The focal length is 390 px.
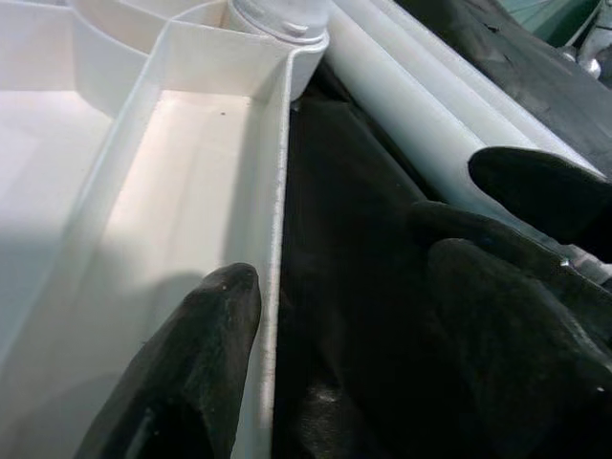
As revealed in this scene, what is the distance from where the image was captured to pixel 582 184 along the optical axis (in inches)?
5.45

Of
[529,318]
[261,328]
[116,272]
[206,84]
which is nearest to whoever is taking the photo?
[529,318]

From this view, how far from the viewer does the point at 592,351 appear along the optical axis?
57 mm

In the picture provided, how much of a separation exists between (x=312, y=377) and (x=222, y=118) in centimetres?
13.0

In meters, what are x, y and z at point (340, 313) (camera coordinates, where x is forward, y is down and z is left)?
(0.136, 0.029, -0.011)

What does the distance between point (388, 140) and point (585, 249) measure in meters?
0.109

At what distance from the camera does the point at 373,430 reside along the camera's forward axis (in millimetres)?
112

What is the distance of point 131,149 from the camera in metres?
0.161

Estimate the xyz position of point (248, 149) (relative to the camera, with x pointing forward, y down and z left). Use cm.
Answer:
(17.9, -3.7, 2.9)

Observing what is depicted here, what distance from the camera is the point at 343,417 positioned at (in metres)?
0.113

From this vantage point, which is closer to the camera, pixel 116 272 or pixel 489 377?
pixel 489 377

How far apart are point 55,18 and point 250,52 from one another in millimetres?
80

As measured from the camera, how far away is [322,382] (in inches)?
4.67

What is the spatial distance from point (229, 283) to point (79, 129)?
0.437ft

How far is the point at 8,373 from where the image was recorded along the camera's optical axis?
97 millimetres

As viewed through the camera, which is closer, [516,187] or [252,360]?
[252,360]

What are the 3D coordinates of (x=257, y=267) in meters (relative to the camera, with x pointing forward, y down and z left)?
(0.119, 0.012, 0.016)

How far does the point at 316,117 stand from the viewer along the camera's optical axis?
217 mm

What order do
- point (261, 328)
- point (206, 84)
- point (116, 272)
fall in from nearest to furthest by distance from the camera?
1. point (261, 328)
2. point (116, 272)
3. point (206, 84)

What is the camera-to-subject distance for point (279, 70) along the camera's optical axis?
0.619 feet

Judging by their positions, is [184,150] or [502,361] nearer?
[502,361]

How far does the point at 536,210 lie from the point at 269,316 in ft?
0.376

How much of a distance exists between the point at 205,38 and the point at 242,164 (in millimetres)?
62
